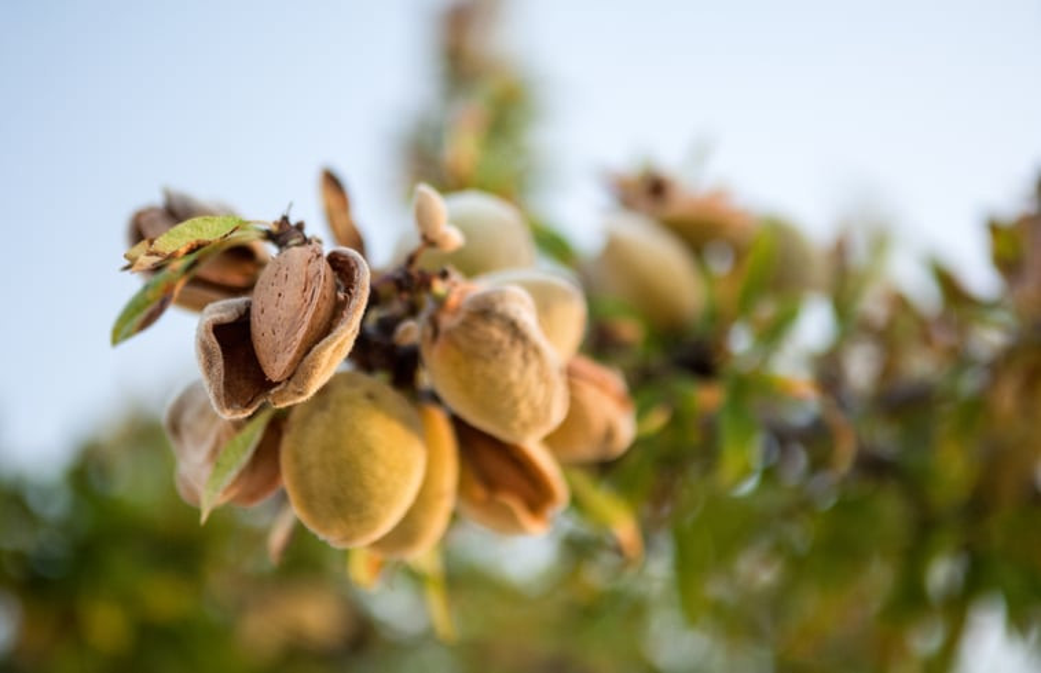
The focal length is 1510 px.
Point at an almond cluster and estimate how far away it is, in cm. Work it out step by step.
Pixel: (396, 377)
Opposite edges: (202, 369), (627, 390)
Apparent size = sqrt((627 - 202)**2 + (390 - 369)**2) = 426 px
Real size ~ 9.6 cm
Distance = focal length * real size / apparent size = 1510 * 9.6 / 426 = 34.0 cm
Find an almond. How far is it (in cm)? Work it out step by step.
Pixel: (292, 308)
Opposite edges: (270, 379), (311, 244)
Apparent size = sqrt((311 - 270)**2 + (379 - 244)**2) = 141 px
Real size ~ 2.8 cm
Distance = focal length * real size / apparent size = 1510 * 2.8 / 141 = 30.0 cm
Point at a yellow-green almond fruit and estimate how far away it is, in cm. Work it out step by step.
Pixel: (352, 460)
Opposite edges: (341, 547), (363, 375)
Apparent size = sqrt((363 - 341)**2 + (547 - 375)**2) = 173 px
Real size ~ 3.8 cm
Distance = focal length * real size / apparent size = 1510 * 3.8 / 173 = 33.2 cm
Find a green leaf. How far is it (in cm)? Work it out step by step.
Pixel: (234, 458)
Opposite edges: (202, 522), (268, 408)
Apparent size = sqrt((268 - 202)**2 + (522 - 408)**2) = 132 px
Real size ~ 2.9 cm
Distance = focal length * real size / apparent size = 1510 * 2.9 / 132 = 33.2 cm
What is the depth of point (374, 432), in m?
0.333
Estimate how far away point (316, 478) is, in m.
0.330
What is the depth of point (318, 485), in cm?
33.0
